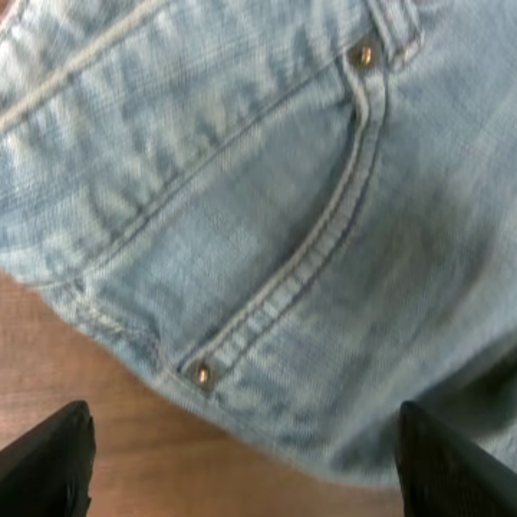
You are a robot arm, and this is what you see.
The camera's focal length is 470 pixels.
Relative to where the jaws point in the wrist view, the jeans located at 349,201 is 20 mm up.
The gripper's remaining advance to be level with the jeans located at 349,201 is 80 mm.
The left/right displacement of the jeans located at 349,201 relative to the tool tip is 35 mm to the right.
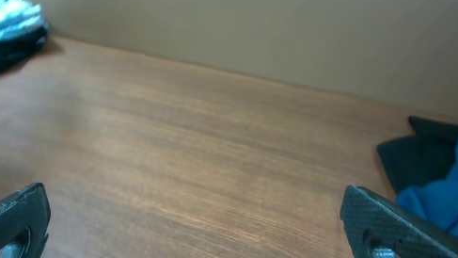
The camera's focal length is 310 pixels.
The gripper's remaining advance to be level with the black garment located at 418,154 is 269 mm.
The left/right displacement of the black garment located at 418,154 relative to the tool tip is 295 mm to the right.
